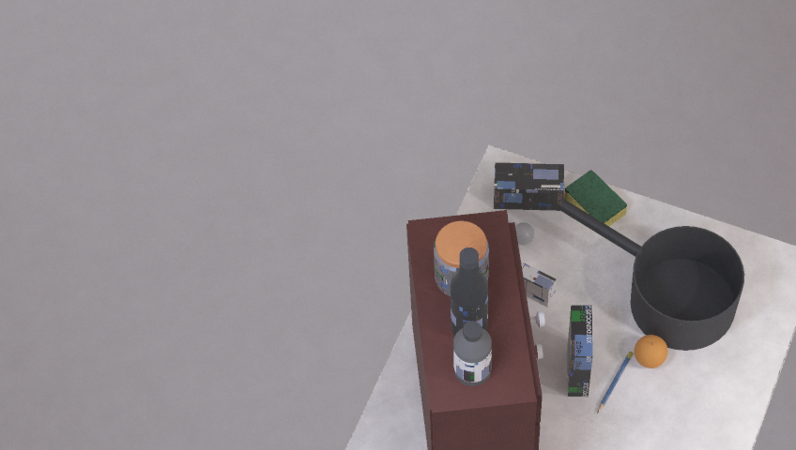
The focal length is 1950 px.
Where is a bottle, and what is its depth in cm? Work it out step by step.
Location: (468, 292)
Endpoints: (451, 291), (487, 291)
Apparent size = 487 - 451 = 36 px
Real size: about 5.7 cm
Distance = focal length * real size / apparent size = 1950 * 5.7 / 36 = 308.8 cm
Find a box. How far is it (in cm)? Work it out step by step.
Location: (528, 186)
Endpoints: (494, 185), (563, 187)
Apparent size = sqrt((563 - 494)^2 + (187 - 185)^2) = 69 px
Real size: about 13.0 cm
Distance = focal length * real size / apparent size = 1950 * 13.0 / 69 = 367.4 cm
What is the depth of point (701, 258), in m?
3.636
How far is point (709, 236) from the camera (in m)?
3.567
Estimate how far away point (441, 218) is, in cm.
329.7
